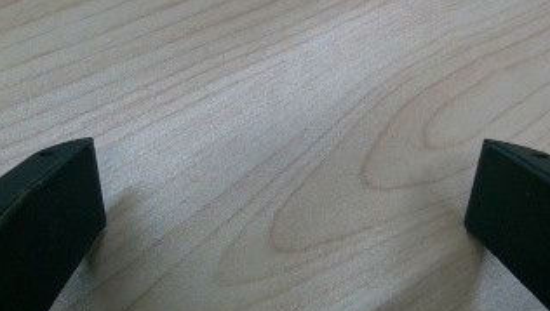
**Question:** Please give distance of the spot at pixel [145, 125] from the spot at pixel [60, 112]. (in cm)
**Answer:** 2.0 cm

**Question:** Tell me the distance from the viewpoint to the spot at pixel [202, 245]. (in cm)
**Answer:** 7.2 cm

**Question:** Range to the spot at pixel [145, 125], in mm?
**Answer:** 82 mm

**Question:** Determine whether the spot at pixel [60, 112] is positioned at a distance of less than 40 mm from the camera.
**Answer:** no

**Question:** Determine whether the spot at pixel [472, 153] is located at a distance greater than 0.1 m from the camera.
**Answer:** no

